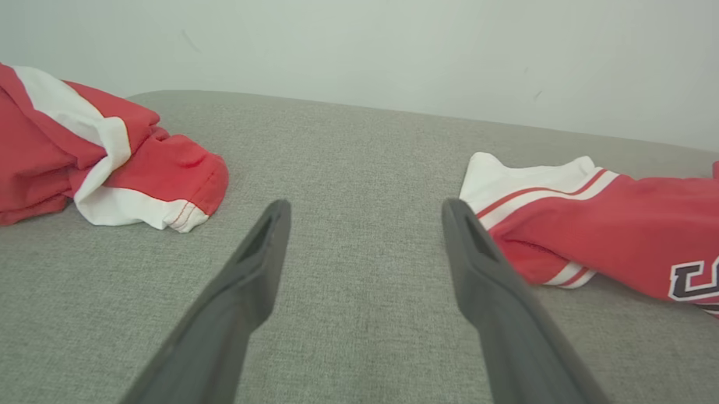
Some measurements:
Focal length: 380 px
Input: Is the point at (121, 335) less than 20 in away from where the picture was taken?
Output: yes
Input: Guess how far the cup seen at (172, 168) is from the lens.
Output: No cup in view, so I can't say.
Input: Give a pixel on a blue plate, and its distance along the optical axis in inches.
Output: I can't answer that: there isn't a blue plate in the photo.
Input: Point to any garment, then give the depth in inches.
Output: (680, 232), 9.3 in
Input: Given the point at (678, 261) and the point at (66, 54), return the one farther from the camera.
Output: the point at (66, 54)
